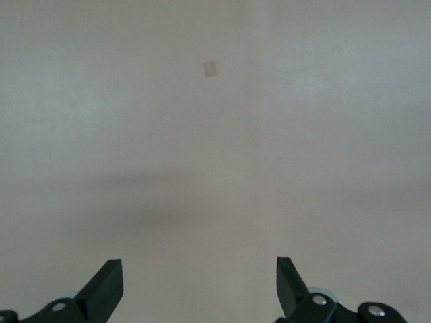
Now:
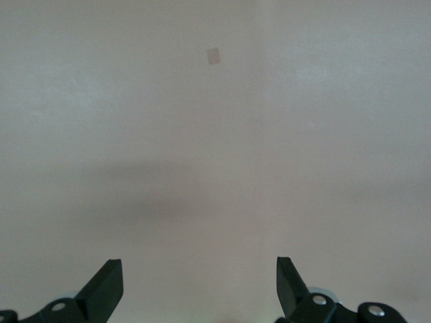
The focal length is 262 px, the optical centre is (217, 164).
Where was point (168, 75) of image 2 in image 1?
[166, 87]
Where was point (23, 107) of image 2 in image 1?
[23, 120]
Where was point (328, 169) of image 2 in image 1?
[325, 179]
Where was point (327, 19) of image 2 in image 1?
[321, 32]
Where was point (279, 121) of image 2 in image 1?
[276, 131]
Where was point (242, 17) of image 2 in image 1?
[238, 31]
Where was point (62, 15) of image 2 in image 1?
[63, 31]
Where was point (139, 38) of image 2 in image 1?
[137, 52]
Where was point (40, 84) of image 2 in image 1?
[40, 98]
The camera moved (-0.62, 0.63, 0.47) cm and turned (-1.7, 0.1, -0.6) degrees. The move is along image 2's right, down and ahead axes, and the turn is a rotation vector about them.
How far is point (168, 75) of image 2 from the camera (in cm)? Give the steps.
In image 1: (166, 87)
Lens distortion: small
With the camera's turn undone = (166, 87) rotated by (1.7, -0.1, 0.6) degrees = (166, 78)
Parallax in y = 78 − 75 = 3 px, too small to triangulate
Depth by eye ≈ 52.9 cm
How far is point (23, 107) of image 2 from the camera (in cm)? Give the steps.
In image 1: (23, 120)
Lens distortion: small
With the camera's turn undone = (23, 120) rotated by (1.7, -0.1, 0.6) degrees = (22, 110)
Parallax in y = 110 − 107 = 3 px, too small to triangulate
Depth by eye ≈ 55.3 cm
